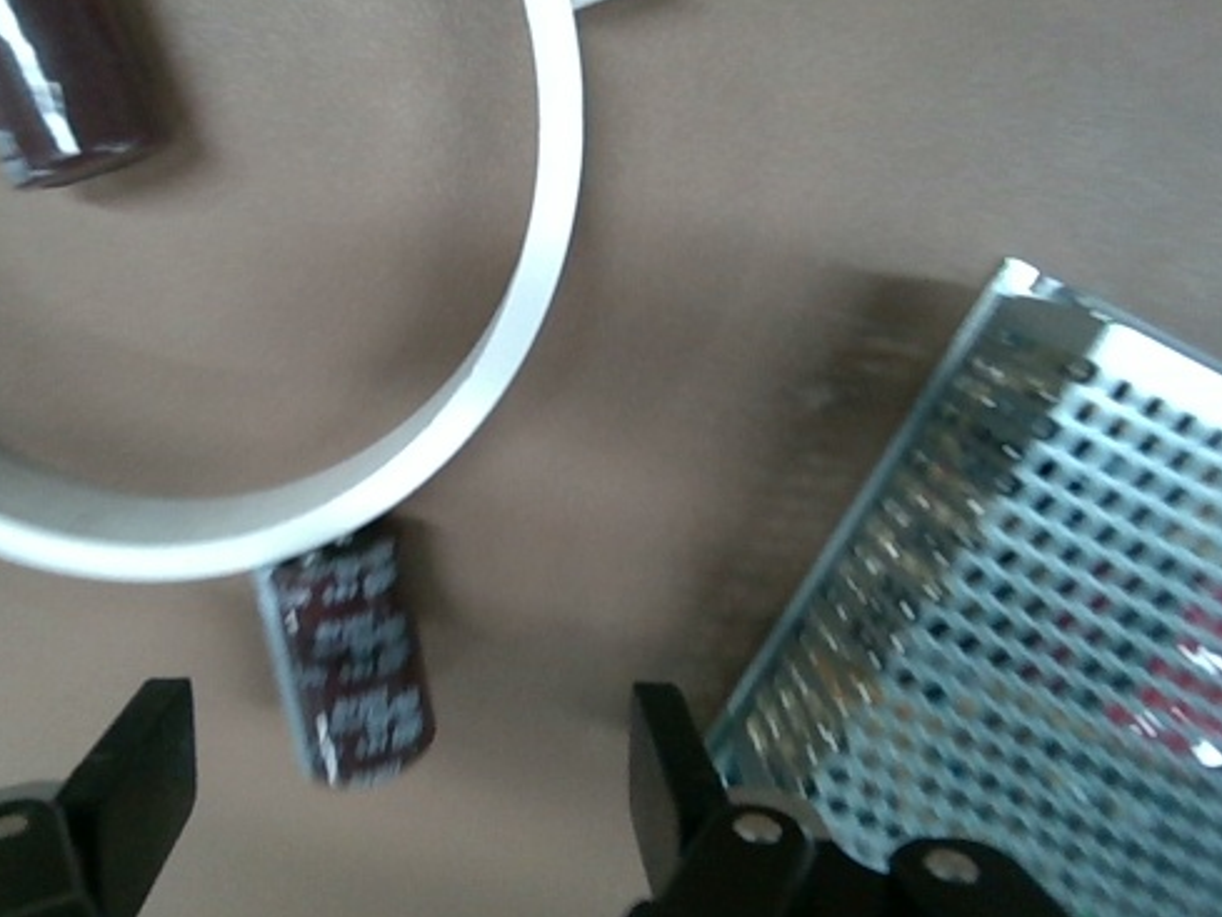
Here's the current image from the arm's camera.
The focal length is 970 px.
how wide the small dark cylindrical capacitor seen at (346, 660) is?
Close to 1.1 inches.
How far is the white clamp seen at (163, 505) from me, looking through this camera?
Roughly 8.0 inches.
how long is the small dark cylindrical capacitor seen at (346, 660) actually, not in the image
Somewhere around 1.9 inches.
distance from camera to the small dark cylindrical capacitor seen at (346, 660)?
It's roughly 7.3 inches from the lens.
